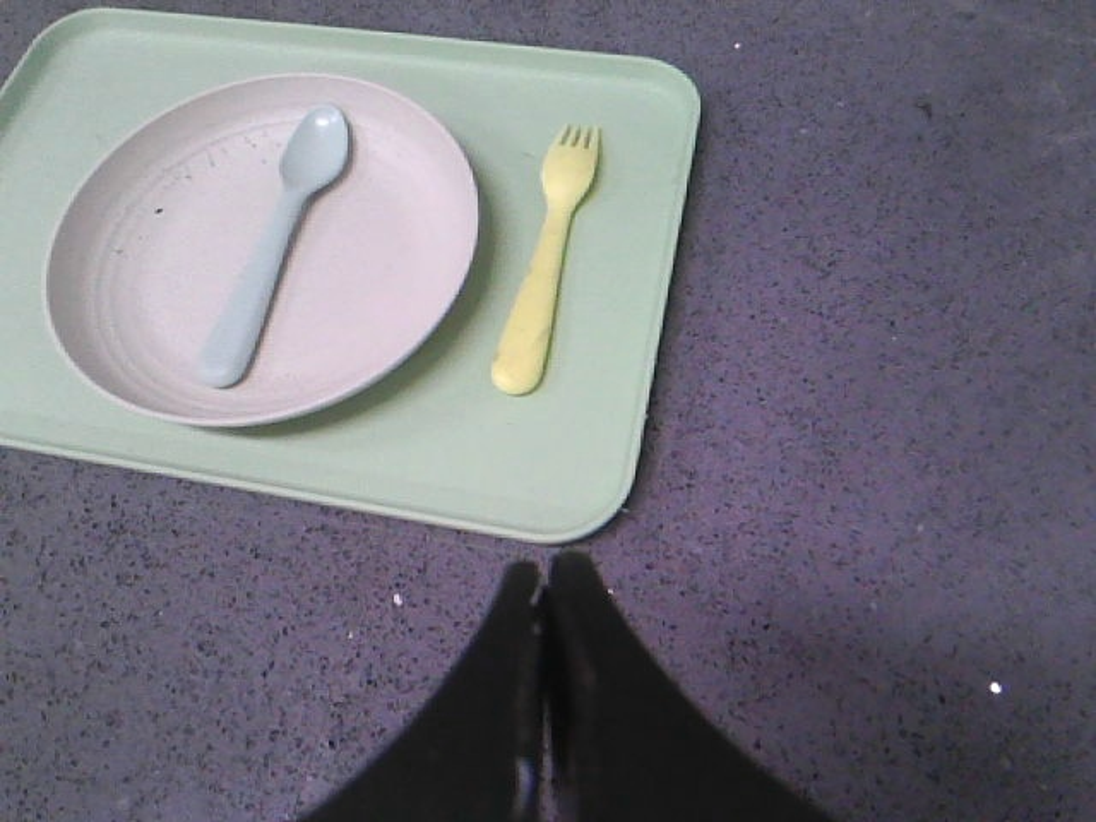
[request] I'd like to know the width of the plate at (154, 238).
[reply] 0.196 meters
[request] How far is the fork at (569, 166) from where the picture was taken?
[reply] 0.415 meters
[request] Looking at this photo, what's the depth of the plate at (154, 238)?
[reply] 0.417 meters
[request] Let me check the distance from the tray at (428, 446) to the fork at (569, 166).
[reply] 0.157 meters
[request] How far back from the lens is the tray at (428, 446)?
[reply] 0.359 meters
